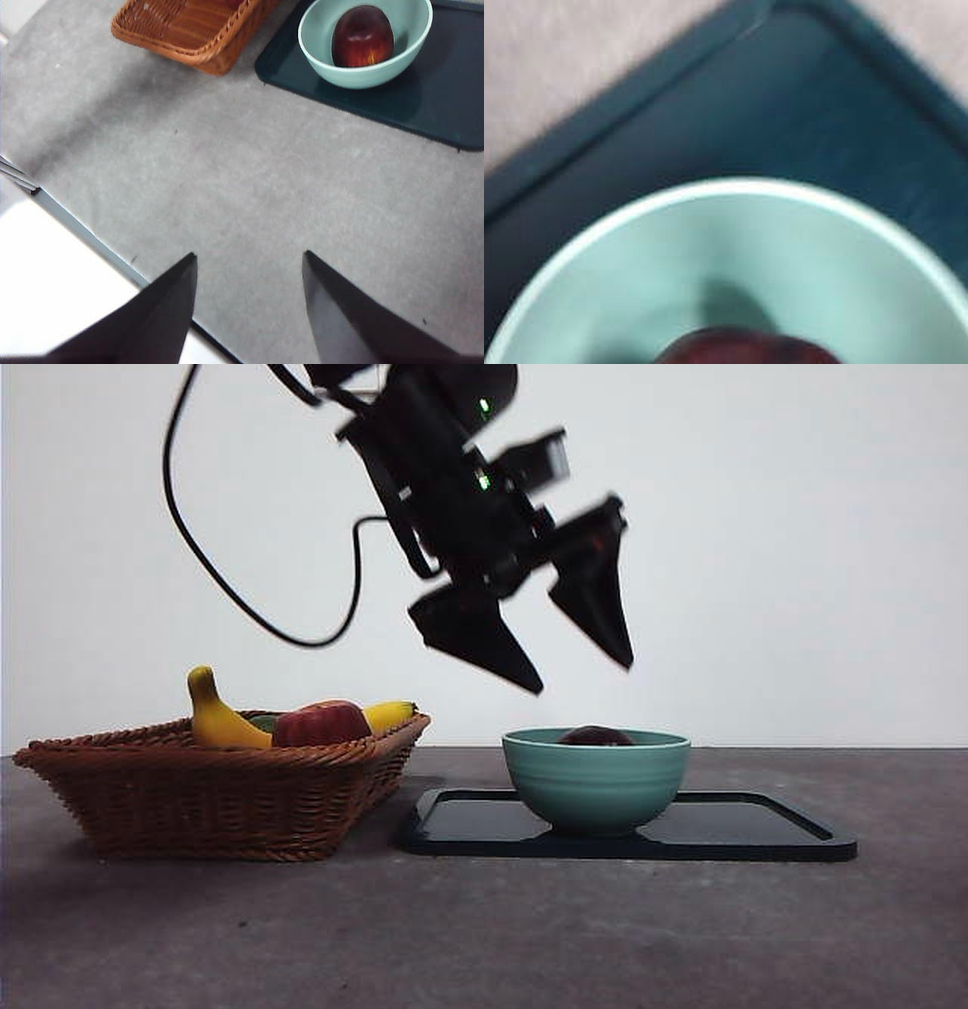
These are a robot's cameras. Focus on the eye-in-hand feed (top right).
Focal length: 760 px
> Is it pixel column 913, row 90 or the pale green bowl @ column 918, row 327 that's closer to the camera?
pale green bowl @ column 918, row 327
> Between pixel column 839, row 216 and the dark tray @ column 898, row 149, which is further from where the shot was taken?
dark tray @ column 898, row 149
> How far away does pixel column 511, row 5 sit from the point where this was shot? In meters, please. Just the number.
0.275
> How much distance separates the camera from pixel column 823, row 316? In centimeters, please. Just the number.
22.3
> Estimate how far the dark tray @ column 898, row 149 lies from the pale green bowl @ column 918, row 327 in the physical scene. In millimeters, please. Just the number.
87
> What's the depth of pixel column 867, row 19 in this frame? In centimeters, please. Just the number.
29.3
